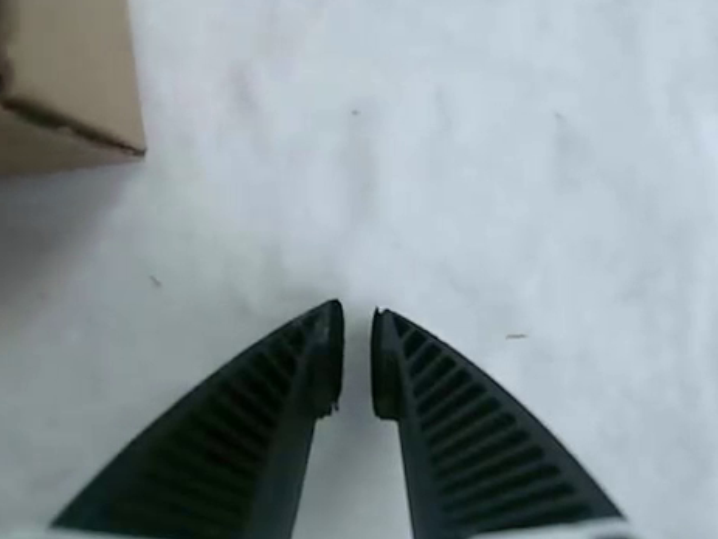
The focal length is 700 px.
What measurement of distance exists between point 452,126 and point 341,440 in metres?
0.079

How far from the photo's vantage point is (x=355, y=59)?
16.7 cm

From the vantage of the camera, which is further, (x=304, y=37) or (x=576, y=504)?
(x=304, y=37)

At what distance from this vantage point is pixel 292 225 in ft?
0.544

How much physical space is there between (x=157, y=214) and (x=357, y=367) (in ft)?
0.193

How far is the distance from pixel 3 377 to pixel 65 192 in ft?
0.146

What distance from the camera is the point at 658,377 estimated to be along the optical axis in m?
0.168

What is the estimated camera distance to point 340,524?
0.165m

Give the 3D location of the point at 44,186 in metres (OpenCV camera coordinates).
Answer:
(-0.073, -0.019, 0.166)

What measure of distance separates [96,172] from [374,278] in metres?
0.069

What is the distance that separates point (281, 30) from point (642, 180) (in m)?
0.095

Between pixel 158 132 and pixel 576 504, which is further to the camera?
pixel 158 132

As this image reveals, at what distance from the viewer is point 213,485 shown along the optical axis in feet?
0.309

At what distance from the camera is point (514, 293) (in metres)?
0.167

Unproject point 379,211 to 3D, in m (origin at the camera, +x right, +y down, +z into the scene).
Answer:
(0.005, -0.014, 0.166)

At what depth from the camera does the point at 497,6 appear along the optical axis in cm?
16.8

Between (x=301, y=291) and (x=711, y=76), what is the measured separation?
114mm

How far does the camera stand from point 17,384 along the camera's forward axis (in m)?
0.165

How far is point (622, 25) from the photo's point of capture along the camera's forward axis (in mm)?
168

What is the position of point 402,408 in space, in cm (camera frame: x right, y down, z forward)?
(0.7, 2.3, 11.4)
